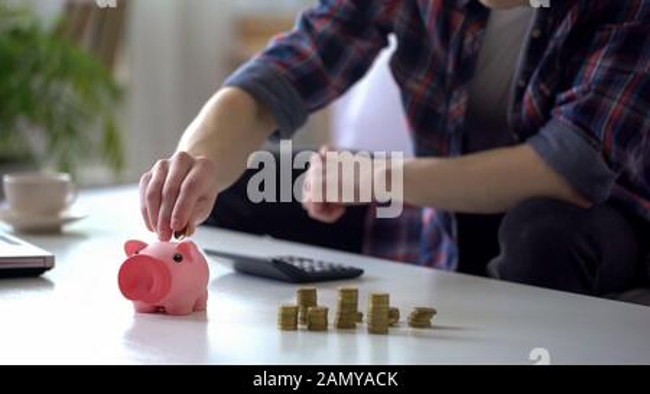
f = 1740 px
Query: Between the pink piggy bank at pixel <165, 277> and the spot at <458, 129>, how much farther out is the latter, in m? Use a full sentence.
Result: The depth of the spot at <458, 129> exceeds that of the pink piggy bank at pixel <165, 277> by 0.62 metres.
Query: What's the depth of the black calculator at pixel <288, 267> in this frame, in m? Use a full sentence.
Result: The z-distance from the camera to the black calculator at pixel <288, 267> is 2.03 metres.
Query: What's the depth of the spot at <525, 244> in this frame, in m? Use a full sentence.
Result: The z-distance from the camera to the spot at <525, 244> is 2.15 metres.
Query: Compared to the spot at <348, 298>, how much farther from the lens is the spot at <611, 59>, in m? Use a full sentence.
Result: Measured from the camera, the spot at <611, 59> sits behind the spot at <348, 298> by 0.43 metres.
